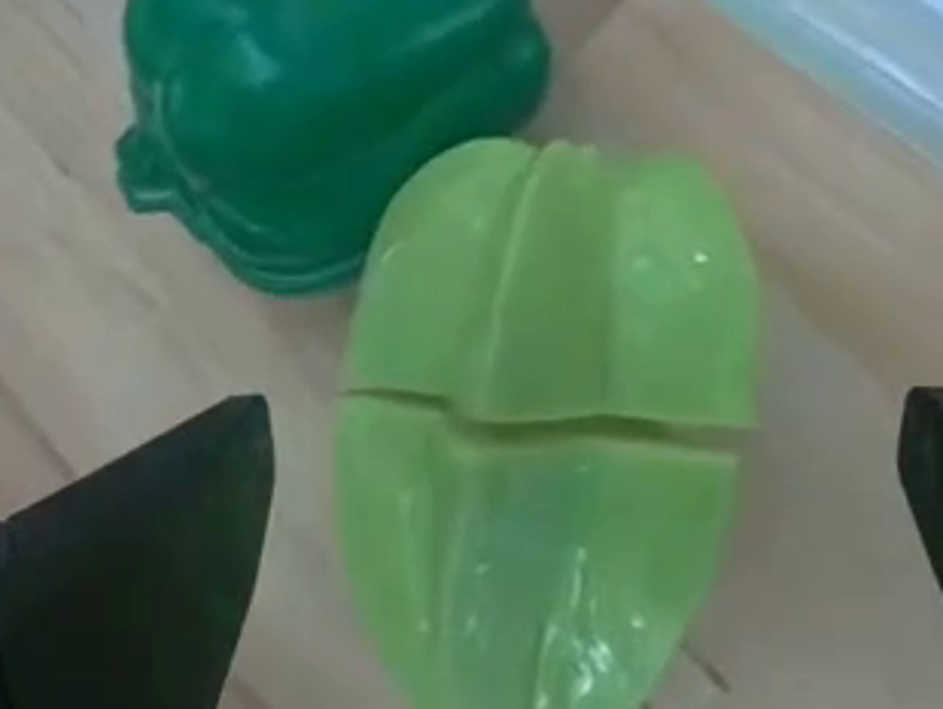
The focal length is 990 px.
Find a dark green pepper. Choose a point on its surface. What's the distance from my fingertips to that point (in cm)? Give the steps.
Where the fingertips would meet: pixel (594, 424), depth ≈ 10.9 cm
Dark green pepper: pixel (333, 38), depth ≈ 12.0 cm
Forward = object depth - fingertip depth = 12.0 - 10.9 = 1.1 cm
Right of the fingertips ≈ -3.1 cm
Down from the fingertips ≈ -4.5 cm
Total distance = √(forward² + right² + down²) = √(1.1² + (-3.1)² + (-4.5)²) = 5.6 cm
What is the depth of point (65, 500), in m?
0.078
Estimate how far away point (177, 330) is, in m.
0.159
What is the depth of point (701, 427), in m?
0.109
